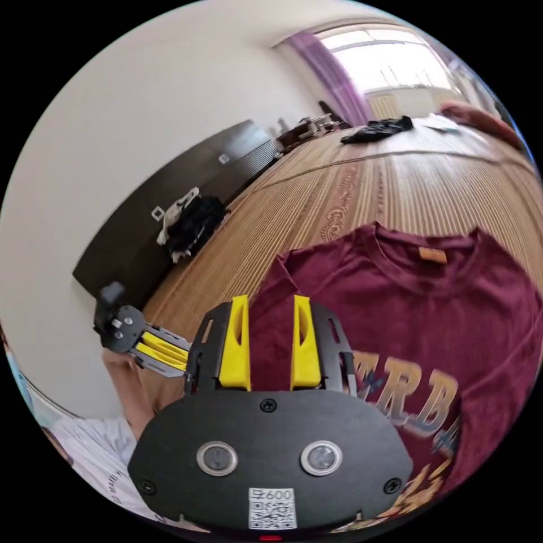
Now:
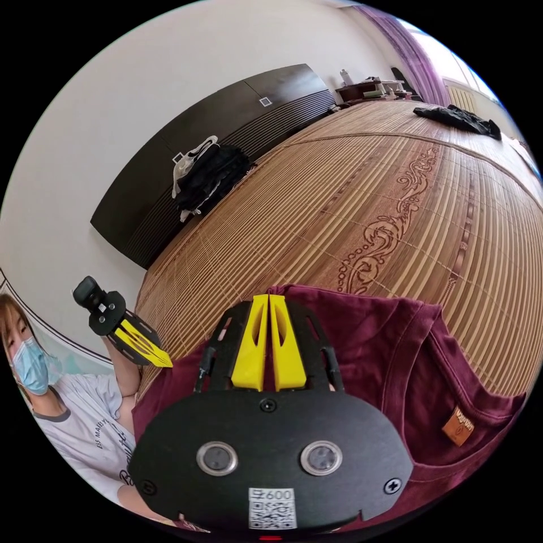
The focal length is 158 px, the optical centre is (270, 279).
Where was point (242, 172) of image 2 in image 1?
[221, 217]
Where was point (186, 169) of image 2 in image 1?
[175, 217]
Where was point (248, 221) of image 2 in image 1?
[244, 242]
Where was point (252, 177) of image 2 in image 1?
[230, 221]
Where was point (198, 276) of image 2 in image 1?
[212, 289]
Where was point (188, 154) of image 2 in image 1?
[176, 204]
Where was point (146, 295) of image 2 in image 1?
hidden
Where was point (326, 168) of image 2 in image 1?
[290, 199]
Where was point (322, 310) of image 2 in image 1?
[320, 254]
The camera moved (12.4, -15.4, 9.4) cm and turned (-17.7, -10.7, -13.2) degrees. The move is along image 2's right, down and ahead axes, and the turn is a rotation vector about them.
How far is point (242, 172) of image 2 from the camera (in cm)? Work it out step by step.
Same point in image 1: (221, 217)
Lens distortion: too large to triangulate
Estimated depth ≈ 73.3 cm
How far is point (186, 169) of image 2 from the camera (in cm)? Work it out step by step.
Same point in image 1: (175, 217)
Lens distortion: too large to triangulate
Estimated depth ≈ 60.0 cm
